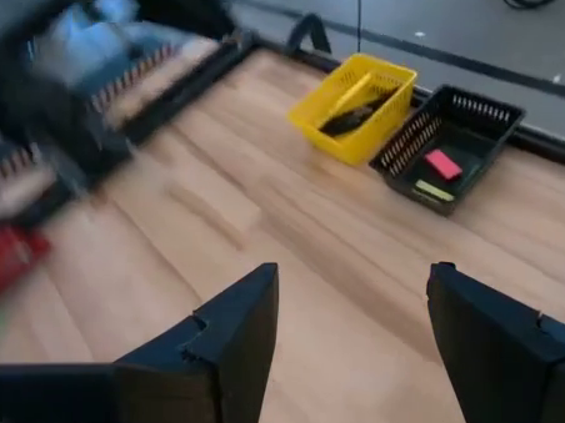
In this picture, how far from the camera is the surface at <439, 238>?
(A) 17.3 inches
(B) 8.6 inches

A

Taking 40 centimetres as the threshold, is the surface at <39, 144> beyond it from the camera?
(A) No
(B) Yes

B

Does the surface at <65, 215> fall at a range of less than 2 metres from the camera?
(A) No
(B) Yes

B

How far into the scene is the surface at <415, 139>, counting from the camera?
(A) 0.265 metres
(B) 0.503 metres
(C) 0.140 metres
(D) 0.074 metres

B

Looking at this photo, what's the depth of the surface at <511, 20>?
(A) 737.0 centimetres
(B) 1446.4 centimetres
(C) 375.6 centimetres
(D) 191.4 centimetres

D

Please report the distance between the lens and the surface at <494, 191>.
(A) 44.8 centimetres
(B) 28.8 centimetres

A

